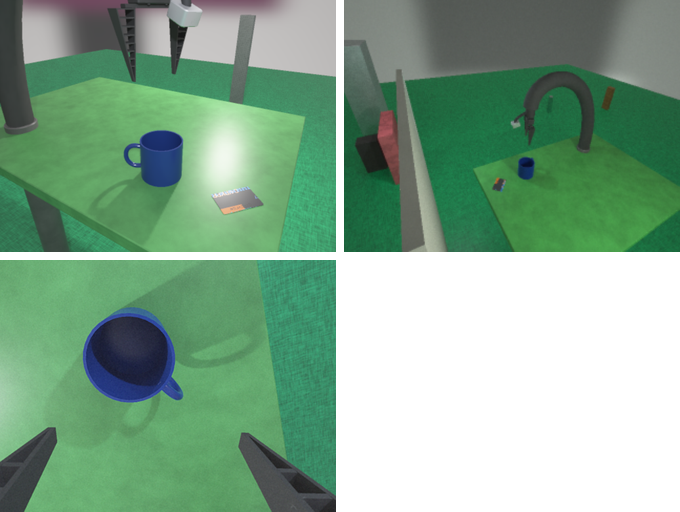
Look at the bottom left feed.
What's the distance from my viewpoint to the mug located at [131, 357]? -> ~0.316 meters
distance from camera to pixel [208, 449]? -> ~0.388 meters
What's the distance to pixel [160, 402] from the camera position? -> ~0.349 meters
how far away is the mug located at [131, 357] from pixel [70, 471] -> ~0.219 meters
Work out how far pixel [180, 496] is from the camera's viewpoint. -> ~0.420 meters
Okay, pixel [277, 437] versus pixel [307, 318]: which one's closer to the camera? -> pixel [277, 437]
